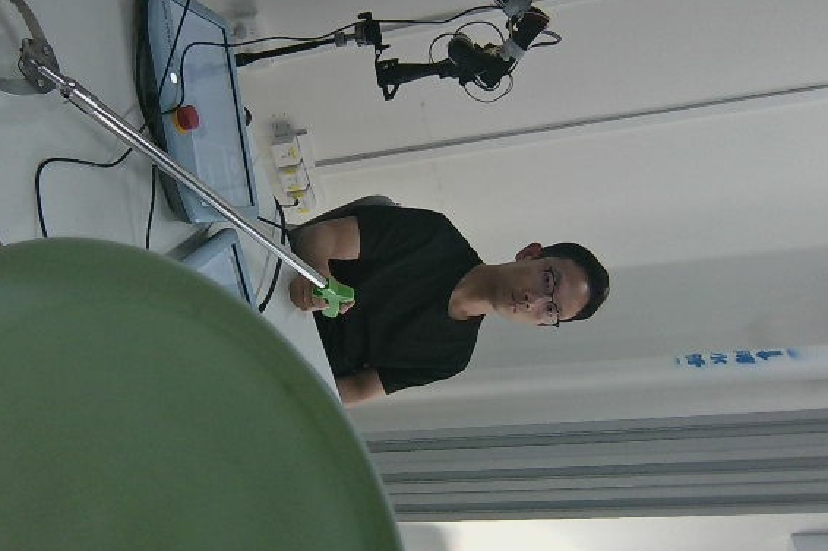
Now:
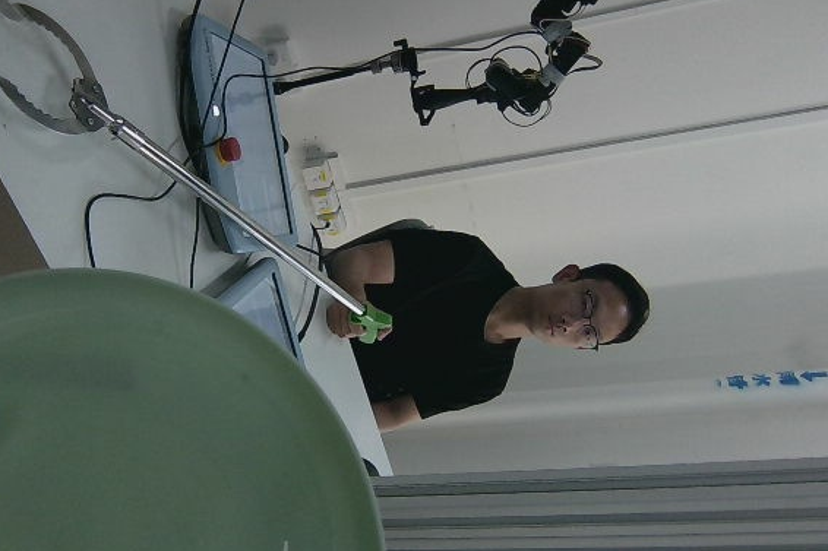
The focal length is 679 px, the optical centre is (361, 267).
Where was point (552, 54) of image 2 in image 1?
[512, 29]
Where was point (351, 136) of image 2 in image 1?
[320, 113]
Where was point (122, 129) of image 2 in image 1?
[73, 92]
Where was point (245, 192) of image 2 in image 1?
[203, 161]
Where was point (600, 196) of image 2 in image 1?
[565, 176]
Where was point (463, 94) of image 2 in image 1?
[426, 68]
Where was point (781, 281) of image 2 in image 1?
[739, 261]
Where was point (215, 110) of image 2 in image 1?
[173, 77]
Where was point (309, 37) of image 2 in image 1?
[277, 11]
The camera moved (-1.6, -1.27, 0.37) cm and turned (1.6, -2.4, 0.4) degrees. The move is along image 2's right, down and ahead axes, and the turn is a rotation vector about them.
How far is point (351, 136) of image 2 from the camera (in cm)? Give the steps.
Same point in image 1: (320, 113)
Lens distortion: small
Corrected for the turn = (320, 113) rotated by (-1.6, 2.4, -0.4) degrees = (348, 133)
Disparity in x = 348 - 351 = -3 px, too small to triangulate
Estimated depth ~ 248.1 cm
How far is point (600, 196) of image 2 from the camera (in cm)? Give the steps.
Same point in image 1: (565, 176)
Lens distortion: small
Corrected for the turn = (565, 176) rotated by (-1.6, 2.4, -0.4) degrees = (595, 193)
Disparity in x = 595 - 600 = -5 px, too small to triangulate
Estimated depth ~ 242.1 cm
